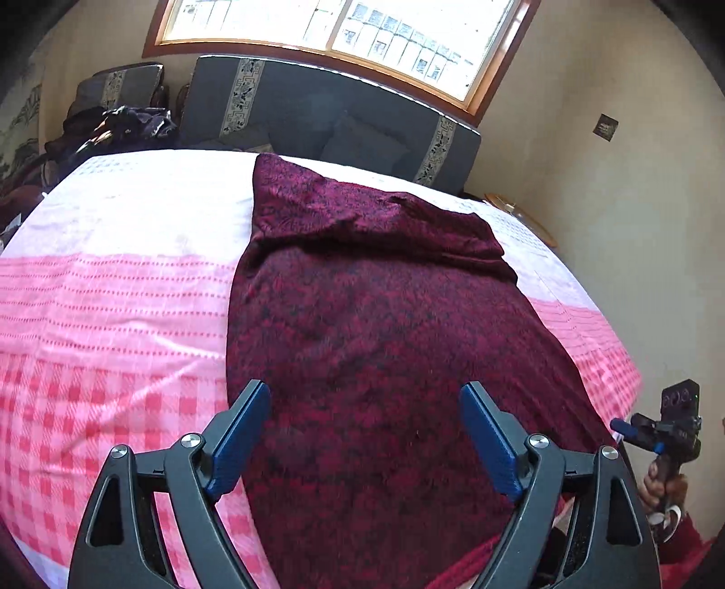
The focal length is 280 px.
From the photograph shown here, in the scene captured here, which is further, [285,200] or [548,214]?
[548,214]

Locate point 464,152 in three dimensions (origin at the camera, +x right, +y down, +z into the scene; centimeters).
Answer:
(59.2, -90.4, 138.1)

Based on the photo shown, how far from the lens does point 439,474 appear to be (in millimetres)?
183

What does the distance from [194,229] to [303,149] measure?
1.10 m

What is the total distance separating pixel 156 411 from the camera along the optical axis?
0.15m

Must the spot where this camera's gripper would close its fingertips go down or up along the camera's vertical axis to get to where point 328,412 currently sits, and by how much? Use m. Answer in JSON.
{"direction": "down", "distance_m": 0.040}

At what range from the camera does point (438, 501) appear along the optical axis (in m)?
0.17

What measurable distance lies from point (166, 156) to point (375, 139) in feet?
3.28

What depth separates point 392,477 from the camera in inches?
6.75

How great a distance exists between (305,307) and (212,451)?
18.5 cm

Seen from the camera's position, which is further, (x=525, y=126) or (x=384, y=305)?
(x=525, y=126)

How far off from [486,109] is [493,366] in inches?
73.14

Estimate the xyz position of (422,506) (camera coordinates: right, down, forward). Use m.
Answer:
(0.043, 0.145, 0.162)

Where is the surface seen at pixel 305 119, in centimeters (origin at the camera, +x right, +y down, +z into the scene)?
(-27.1, -87.1, 106.8)

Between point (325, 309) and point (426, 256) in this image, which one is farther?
point (426, 256)

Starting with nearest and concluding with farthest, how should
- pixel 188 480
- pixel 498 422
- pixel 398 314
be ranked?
pixel 188 480
pixel 498 422
pixel 398 314

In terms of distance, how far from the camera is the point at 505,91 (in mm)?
1255

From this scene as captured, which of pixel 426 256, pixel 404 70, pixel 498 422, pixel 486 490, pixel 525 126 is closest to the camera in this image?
pixel 498 422

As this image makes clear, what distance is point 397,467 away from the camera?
177mm

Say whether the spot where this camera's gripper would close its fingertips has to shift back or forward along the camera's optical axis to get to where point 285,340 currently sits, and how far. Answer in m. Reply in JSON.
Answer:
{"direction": "forward", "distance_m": 0.086}

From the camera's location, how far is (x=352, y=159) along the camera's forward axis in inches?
45.83

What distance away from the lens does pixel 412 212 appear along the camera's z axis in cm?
41.5

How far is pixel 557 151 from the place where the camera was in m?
1.46

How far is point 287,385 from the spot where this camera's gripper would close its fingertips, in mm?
84

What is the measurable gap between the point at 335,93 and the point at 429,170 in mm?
672

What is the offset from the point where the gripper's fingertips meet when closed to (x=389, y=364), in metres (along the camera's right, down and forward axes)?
(0.022, 0.014, 0.102)

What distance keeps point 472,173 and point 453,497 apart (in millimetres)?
1971
